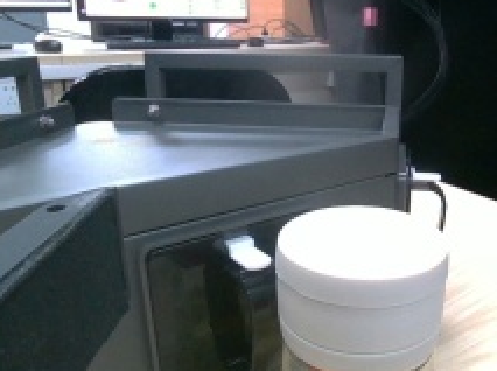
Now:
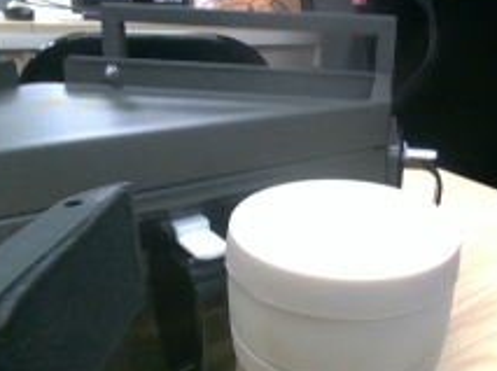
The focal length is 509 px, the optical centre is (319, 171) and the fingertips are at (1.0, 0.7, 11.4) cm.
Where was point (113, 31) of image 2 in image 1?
[154, 75]
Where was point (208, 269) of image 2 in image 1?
[256, 278]
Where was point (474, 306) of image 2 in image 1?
[479, 312]
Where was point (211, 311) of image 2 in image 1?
[259, 312]
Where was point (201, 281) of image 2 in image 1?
[250, 287]
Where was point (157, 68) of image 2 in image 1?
[194, 106]
